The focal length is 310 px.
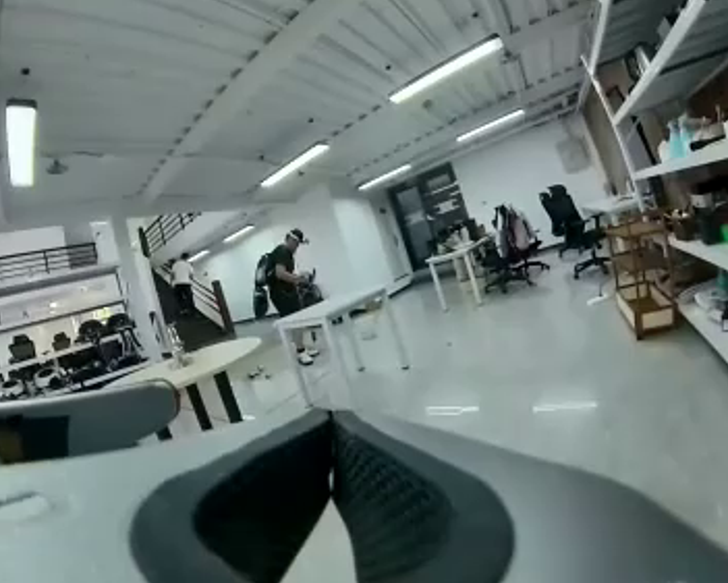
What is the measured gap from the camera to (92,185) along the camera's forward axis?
9.511 feet

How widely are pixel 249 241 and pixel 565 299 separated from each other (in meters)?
4.669

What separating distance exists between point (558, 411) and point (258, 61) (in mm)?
3134

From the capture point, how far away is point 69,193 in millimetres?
2798

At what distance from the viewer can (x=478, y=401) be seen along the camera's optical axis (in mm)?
1865

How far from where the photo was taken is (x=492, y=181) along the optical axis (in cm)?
496.6

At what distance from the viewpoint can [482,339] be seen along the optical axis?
2854 millimetres

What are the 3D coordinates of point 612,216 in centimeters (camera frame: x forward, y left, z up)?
(295.2, -277.7, 75.2)

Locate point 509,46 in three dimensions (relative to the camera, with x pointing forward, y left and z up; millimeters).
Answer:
(2705, -1677, 2631)

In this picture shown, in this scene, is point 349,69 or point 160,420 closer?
point 160,420

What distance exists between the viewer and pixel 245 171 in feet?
13.775

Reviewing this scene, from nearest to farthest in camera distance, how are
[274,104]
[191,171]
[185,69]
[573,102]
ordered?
[185,69], [274,104], [191,171], [573,102]

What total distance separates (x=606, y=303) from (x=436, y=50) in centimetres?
302.0

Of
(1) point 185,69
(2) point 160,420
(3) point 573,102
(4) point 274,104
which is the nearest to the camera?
(2) point 160,420

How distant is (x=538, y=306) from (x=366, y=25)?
3227 millimetres

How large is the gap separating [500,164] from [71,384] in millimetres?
6725

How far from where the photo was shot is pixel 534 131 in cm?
454.2

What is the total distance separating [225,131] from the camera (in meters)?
3.073

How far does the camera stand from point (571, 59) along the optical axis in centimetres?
345.0

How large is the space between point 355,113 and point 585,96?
149.63 inches

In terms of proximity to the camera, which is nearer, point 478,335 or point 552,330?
point 552,330

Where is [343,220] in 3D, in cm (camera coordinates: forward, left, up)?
(477.4, 31.7, 110.1)

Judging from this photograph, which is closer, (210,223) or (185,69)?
(185,69)
